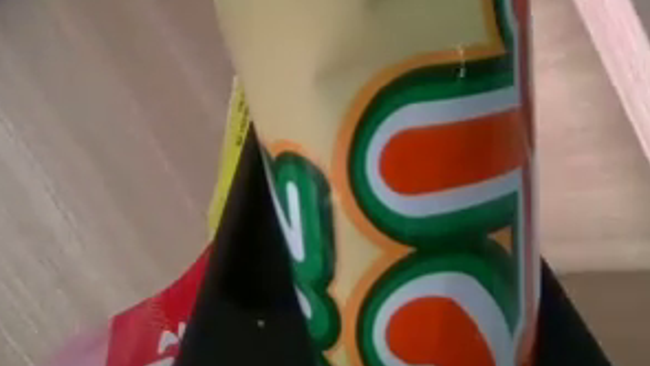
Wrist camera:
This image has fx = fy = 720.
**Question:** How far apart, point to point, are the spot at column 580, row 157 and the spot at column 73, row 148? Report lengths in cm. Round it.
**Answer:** About 40 cm, straight-line.

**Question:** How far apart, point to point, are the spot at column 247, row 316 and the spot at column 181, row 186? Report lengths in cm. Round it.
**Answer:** About 41 cm, straight-line.

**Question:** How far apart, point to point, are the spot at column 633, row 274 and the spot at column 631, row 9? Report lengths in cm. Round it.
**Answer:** About 32 cm, straight-line.

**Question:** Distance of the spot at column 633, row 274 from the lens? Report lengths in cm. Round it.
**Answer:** It's about 61 cm away.

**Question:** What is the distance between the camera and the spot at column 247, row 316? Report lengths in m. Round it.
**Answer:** Somewhere near 0.08 m.

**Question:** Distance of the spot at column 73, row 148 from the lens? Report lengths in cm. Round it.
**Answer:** I'd estimate 43 cm.

